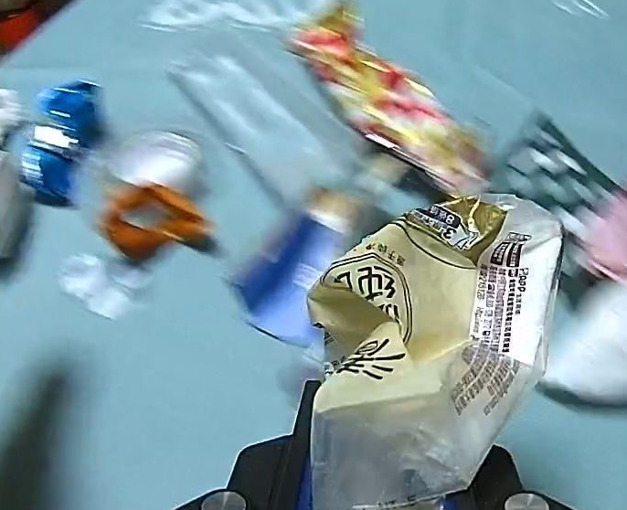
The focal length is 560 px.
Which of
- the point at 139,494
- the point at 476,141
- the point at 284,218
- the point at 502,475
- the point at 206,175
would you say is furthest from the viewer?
the point at 206,175

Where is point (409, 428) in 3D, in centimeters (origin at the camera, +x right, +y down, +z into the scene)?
(1.5, 2.7, 8.5)

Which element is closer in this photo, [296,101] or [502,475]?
[502,475]

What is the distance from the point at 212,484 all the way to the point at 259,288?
86 millimetres

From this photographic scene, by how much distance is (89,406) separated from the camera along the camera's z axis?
0.21 m

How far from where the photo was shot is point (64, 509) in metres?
0.19

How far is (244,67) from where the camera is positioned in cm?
37.1

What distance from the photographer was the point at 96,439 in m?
0.21

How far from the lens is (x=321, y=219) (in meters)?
0.27

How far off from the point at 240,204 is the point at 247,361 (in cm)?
9.1

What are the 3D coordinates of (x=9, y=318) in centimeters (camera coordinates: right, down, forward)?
(-15.0, 3.0, 24.8)

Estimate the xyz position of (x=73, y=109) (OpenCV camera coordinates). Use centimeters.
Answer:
(-14.3, -8.6, 30.5)

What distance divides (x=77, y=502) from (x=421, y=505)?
160 millimetres

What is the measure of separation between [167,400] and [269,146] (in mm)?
155

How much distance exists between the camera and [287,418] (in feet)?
0.68

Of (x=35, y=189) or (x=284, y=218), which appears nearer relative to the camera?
(x=284, y=218)

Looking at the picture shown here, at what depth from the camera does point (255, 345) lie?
0.752ft

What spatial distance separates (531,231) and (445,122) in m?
0.20

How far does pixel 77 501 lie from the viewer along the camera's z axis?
18.8cm

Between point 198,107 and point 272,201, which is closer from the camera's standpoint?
point 272,201

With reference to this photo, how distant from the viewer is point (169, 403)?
0.21m

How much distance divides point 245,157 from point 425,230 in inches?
8.29

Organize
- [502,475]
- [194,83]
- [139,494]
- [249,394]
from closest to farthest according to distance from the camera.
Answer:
[502,475]
[139,494]
[249,394]
[194,83]
